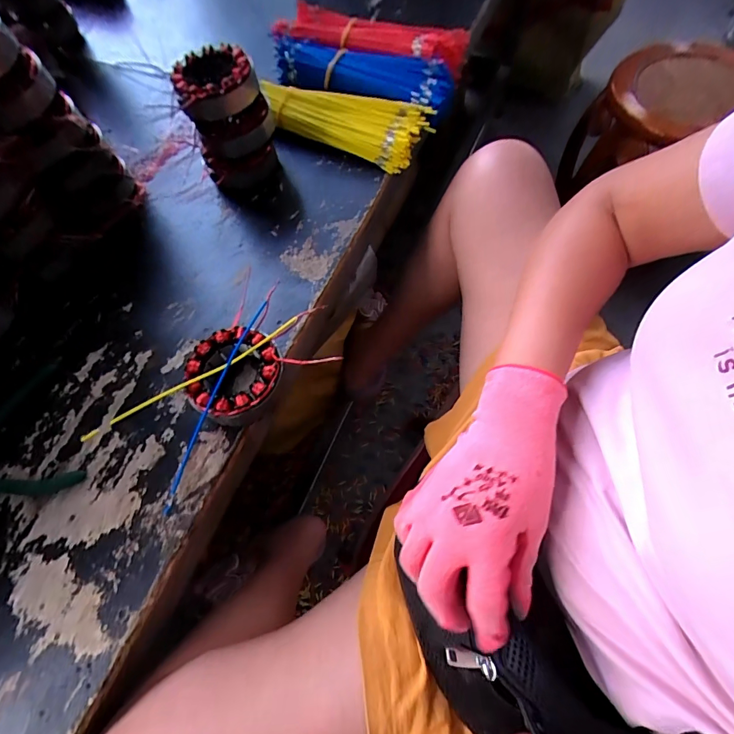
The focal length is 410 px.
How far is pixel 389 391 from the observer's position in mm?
961

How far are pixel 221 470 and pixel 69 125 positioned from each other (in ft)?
1.199

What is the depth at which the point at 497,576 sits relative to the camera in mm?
229

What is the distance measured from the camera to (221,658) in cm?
33.0

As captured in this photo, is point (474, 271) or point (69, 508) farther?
point (474, 271)

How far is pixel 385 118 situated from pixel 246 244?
9.01 inches

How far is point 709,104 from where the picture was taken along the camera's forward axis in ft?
2.704

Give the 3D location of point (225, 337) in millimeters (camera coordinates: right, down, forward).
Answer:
(-130, -26, 377)

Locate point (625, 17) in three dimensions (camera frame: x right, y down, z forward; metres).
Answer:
(0.785, -1.063, 1.294)

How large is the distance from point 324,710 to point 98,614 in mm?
188

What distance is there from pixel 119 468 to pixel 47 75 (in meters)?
0.398

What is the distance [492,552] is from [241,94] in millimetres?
483

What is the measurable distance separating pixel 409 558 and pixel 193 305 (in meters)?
0.343

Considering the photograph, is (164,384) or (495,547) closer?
(495,547)

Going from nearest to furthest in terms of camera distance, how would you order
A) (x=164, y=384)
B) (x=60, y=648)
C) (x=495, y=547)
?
(x=495, y=547) < (x=60, y=648) < (x=164, y=384)

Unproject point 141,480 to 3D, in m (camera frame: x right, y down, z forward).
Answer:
(-0.199, 0.101, 0.359)

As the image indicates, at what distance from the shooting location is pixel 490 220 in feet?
1.659

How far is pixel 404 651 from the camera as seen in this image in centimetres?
33.6

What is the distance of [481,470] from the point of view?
10.03 inches

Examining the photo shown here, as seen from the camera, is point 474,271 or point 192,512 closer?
point 192,512

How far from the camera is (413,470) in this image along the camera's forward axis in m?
0.540

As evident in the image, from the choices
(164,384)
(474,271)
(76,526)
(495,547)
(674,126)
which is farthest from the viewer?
(674,126)

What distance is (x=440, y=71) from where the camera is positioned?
0.528m
